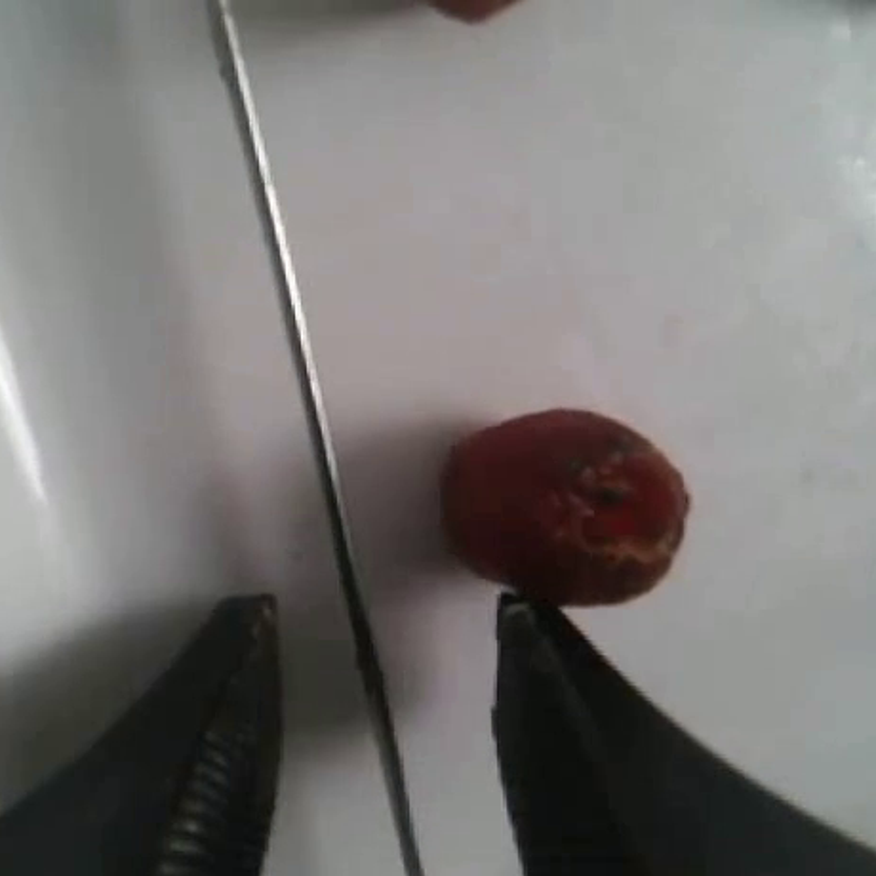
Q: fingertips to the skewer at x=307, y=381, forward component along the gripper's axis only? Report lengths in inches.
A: 0.4 inches.
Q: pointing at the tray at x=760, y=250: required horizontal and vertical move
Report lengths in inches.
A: Right: 2.0 inches / up: 1.9 inches.
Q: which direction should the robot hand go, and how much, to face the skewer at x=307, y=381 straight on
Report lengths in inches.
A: Left: 0.4 inches / up: 1.3 inches.
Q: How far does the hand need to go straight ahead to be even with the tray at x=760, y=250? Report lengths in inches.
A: 1.1 inches.
